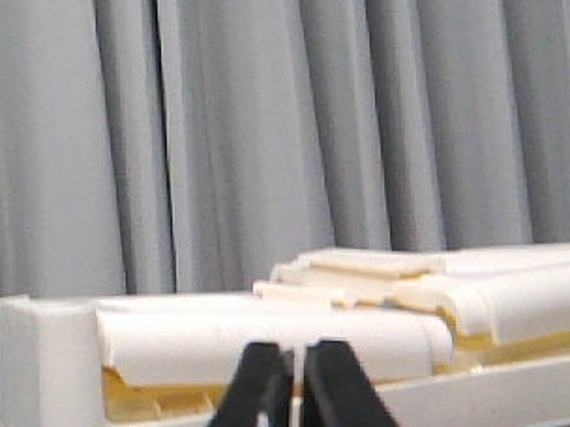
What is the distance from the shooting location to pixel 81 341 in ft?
1.093

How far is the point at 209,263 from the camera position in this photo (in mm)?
888

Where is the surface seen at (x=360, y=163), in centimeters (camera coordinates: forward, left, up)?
(96.5, -8.0, 5.2)

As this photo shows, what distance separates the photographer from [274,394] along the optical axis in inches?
3.93

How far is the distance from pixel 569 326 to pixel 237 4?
60.9 cm

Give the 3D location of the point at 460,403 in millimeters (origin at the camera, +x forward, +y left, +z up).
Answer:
(382, -71, -77)

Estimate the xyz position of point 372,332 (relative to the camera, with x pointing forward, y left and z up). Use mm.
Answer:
(377, -35, -48)

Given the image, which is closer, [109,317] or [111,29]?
[109,317]

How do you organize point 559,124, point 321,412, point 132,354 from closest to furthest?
point 321,412 < point 132,354 < point 559,124

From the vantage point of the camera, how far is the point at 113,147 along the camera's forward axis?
0.868 meters

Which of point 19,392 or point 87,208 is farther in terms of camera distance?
point 87,208

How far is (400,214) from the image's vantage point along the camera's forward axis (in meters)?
1.012

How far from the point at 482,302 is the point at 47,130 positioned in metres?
0.541

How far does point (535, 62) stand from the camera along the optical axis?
3.599ft

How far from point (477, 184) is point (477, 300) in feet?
2.220

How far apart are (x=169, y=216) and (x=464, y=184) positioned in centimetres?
36.5

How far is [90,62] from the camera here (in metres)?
0.844

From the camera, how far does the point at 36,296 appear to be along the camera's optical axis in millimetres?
831

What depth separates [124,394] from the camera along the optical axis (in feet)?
1.126

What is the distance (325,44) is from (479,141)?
0.223 metres

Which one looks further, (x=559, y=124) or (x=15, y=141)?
(x=559, y=124)

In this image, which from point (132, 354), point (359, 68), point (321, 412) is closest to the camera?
point (321, 412)

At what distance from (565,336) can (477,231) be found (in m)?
0.655
